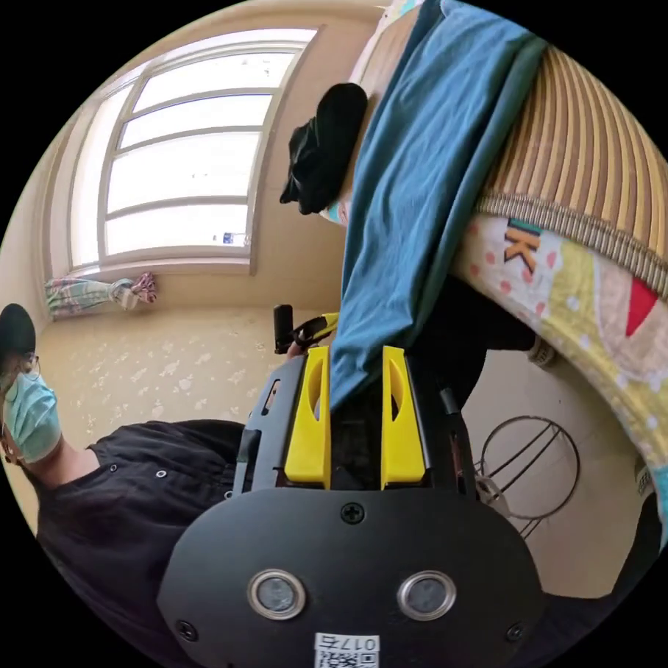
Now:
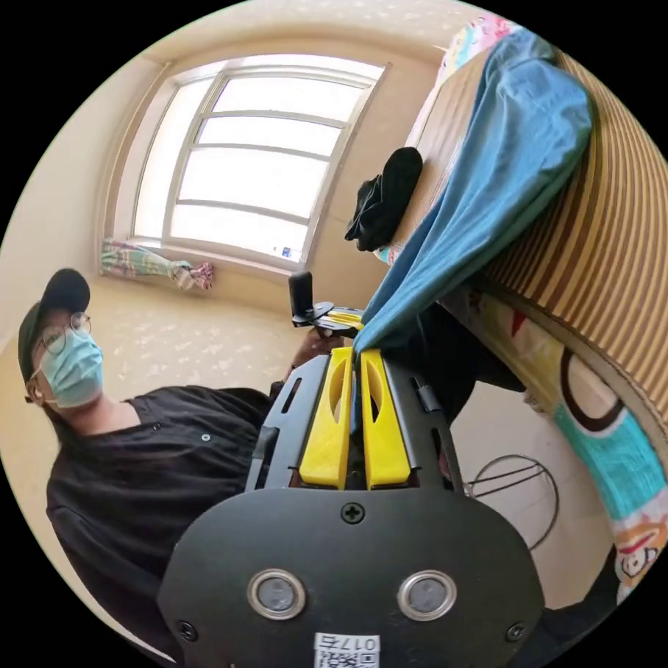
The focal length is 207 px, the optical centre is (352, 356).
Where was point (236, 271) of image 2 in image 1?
[178, 274]
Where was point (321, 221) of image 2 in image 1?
[259, 195]
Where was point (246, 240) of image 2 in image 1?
[183, 237]
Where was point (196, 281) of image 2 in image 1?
[139, 297]
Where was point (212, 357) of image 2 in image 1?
[170, 378]
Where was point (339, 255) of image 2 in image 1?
[286, 229]
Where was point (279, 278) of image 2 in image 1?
[225, 269]
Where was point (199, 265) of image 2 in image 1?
[139, 279]
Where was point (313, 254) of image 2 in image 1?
[257, 234]
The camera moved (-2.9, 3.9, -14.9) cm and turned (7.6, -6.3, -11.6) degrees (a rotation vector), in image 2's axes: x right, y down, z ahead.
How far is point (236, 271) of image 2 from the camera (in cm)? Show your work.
Same point in image 1: (178, 274)
Lens distortion: too large to triangulate
Estimated depth ≈ 140.2 cm
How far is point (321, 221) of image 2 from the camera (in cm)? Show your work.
Same point in image 1: (259, 195)
Lens distortion: too large to triangulate
Estimated depth ≈ 127.5 cm
